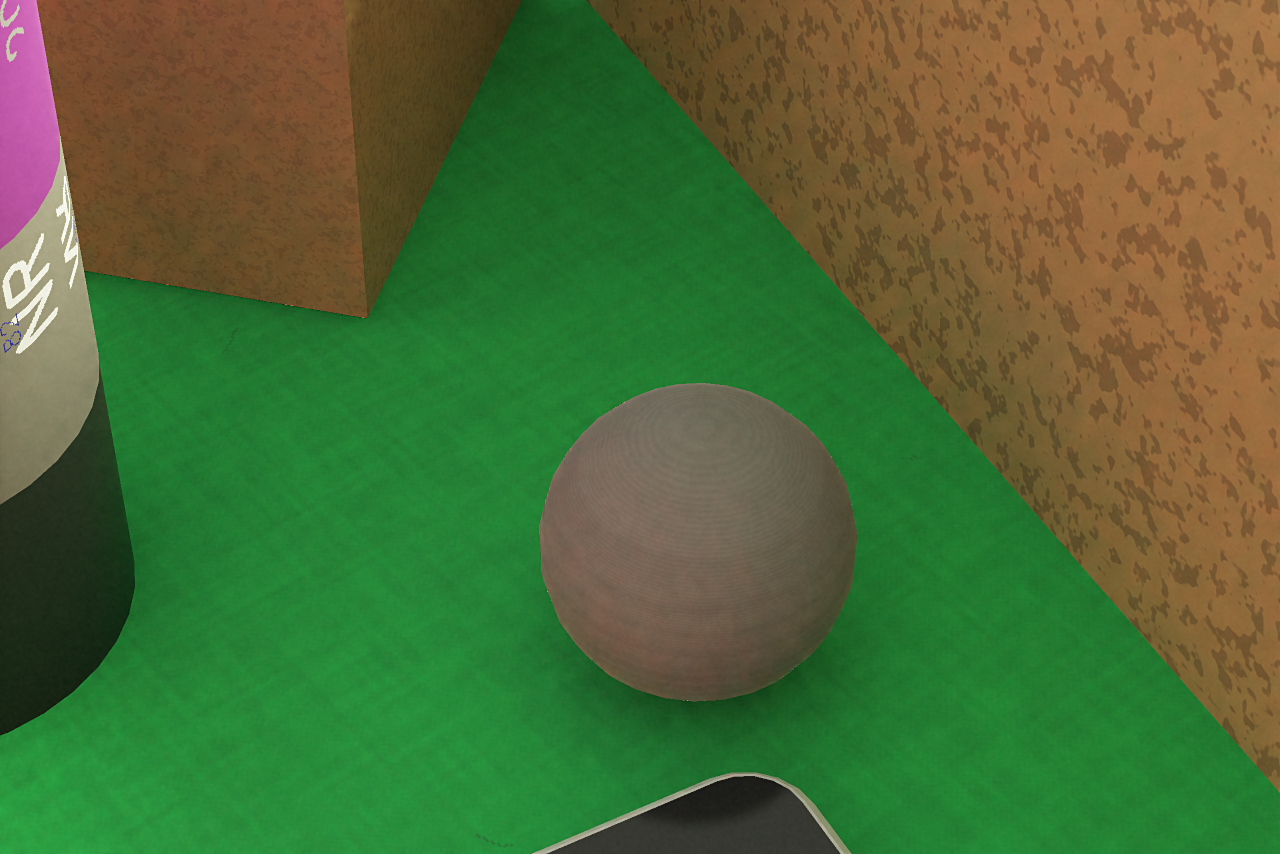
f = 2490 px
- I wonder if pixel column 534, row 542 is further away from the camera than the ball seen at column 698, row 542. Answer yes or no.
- yes
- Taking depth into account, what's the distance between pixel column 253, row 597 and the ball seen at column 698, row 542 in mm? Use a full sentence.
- A string stretched from pixel column 253, row 597 to the ball seen at column 698, row 542 would measure 76 mm.
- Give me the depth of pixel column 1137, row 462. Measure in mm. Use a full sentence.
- From where the picture was taken, pixel column 1137, row 462 is about 341 mm away.
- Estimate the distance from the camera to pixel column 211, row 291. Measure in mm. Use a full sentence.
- From where the picture was taken, pixel column 211, row 291 is about 404 mm away.
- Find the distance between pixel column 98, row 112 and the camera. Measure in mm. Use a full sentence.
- The depth at pixel column 98, row 112 is 384 mm.
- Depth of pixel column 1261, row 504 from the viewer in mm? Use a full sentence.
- Pixel column 1261, row 504 is at a depth of 317 mm.
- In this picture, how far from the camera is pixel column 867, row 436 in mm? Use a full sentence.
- Pixel column 867, row 436 has a depth from the camera of 383 mm.
